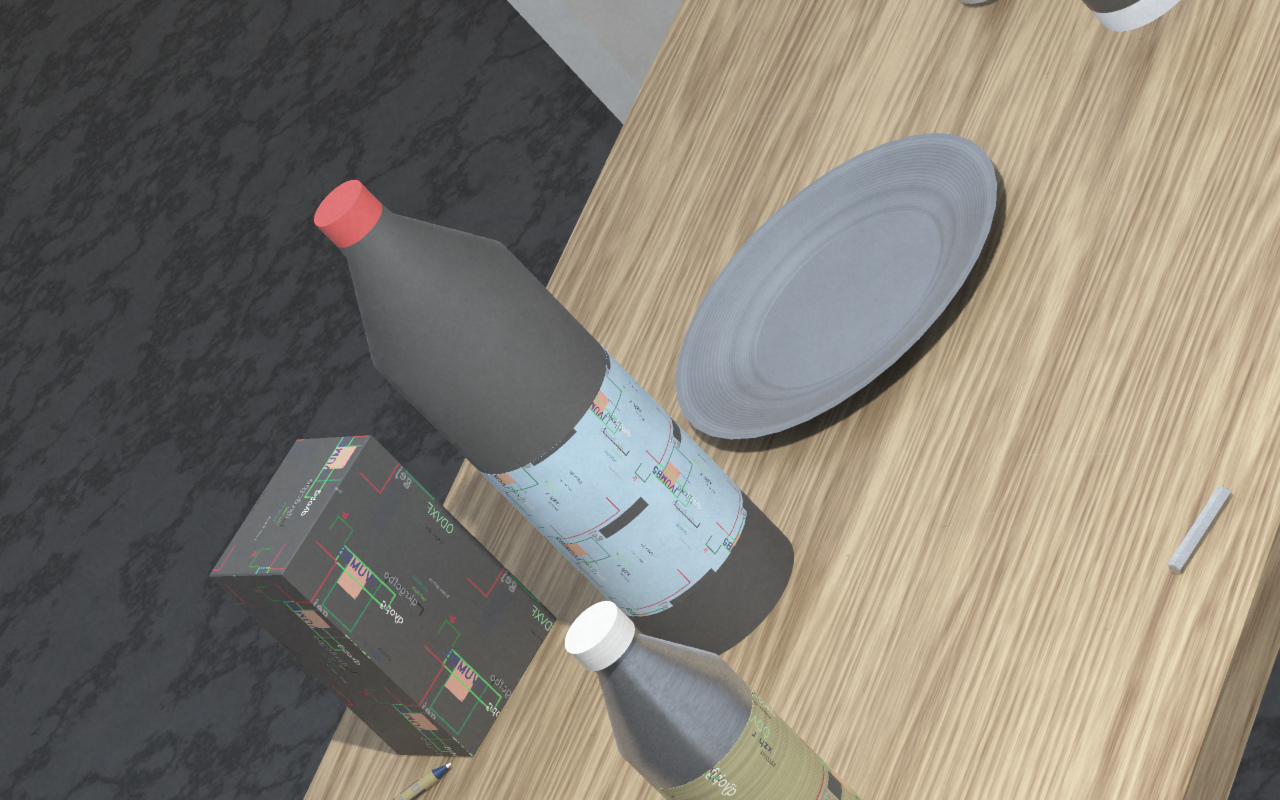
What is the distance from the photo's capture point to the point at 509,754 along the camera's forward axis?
263.5cm

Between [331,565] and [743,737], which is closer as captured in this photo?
[743,737]

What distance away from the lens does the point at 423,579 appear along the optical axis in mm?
2640

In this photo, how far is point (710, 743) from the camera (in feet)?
7.465

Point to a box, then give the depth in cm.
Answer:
(384, 596), 262.4 cm

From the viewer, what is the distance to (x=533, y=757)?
261.8 centimetres

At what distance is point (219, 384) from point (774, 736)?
118.55 inches

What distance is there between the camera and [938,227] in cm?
270.1

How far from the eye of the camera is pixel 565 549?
2.541 meters

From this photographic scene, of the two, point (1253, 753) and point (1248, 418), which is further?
point (1253, 753)

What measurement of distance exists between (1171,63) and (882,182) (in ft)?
0.604

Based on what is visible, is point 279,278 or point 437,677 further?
point 279,278

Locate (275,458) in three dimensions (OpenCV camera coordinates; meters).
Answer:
(-0.366, 0.059, 5.066)

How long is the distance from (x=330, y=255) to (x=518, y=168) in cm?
26.4

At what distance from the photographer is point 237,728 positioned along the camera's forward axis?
4.745 meters

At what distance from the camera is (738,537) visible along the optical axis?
255.0 centimetres

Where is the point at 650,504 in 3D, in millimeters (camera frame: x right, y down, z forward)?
(5, 52, 2518)

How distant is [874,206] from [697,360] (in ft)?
0.421
